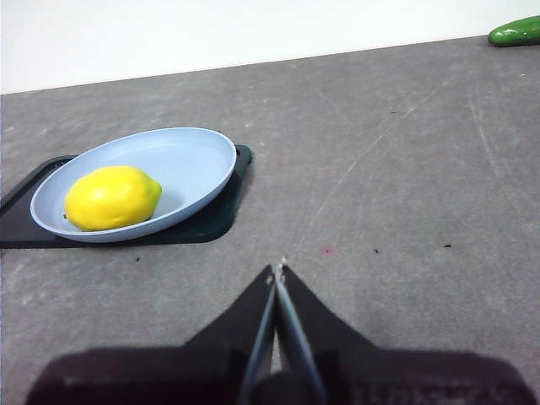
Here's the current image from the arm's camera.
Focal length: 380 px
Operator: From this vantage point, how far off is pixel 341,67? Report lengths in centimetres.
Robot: 66.3
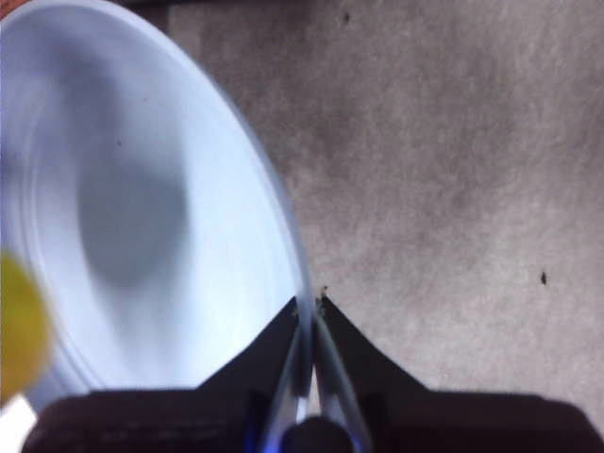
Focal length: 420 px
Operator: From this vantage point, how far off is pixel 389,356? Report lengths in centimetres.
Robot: 23.8
